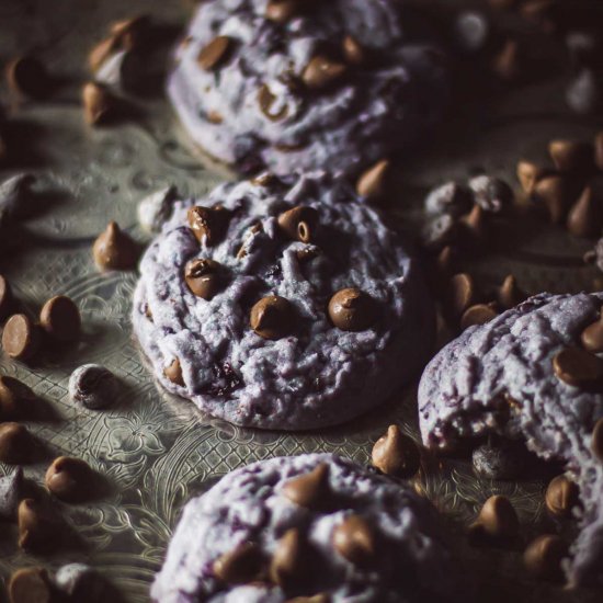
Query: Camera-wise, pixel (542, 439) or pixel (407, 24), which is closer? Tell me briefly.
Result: Pretty sure it's pixel (542, 439).
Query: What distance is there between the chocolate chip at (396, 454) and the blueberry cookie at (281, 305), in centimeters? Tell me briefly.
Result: Looks like 4.3 centimeters.
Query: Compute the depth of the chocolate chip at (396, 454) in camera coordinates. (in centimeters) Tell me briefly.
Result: I'd estimate 28.3 centimeters.
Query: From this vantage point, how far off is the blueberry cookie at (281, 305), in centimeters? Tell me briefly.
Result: Somewhere near 28.9 centimeters.
